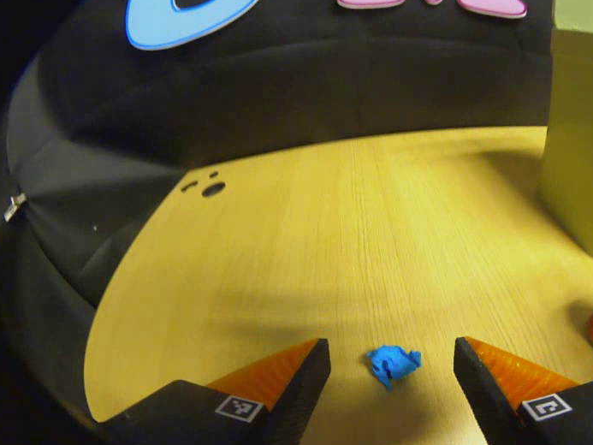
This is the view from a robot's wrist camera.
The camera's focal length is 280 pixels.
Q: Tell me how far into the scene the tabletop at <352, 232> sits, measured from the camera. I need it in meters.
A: About 0.324 m
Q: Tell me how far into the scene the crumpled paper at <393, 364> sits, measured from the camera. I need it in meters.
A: About 0.169 m
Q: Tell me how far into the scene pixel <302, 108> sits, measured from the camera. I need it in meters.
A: About 0.487 m
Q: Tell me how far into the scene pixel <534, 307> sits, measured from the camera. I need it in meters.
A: About 0.164 m
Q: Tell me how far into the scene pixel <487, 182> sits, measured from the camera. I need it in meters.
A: About 0.322 m
